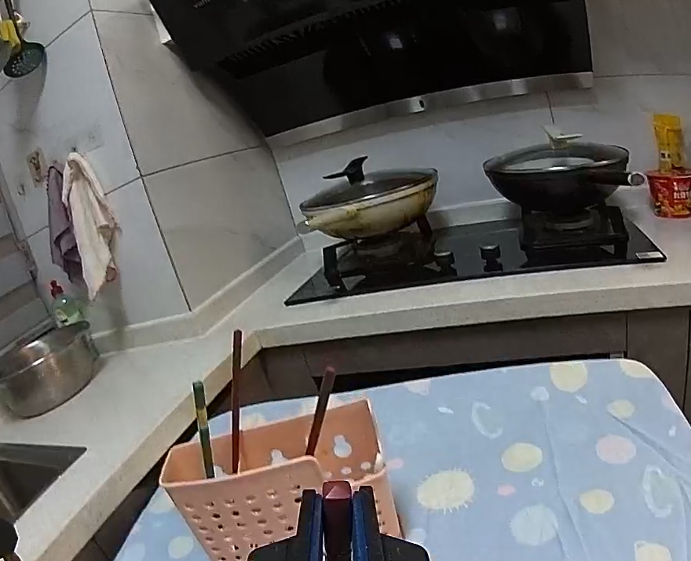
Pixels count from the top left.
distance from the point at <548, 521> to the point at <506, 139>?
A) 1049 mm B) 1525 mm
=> A)
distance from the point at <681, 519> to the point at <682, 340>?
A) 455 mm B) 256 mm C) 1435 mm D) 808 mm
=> A)
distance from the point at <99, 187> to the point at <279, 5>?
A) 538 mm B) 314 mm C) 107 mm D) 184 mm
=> A)
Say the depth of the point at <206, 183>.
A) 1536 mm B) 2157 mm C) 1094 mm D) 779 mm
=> C)
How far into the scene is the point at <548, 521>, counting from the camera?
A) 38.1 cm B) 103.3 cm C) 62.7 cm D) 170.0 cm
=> A)
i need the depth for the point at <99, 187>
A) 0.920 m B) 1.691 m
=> A)
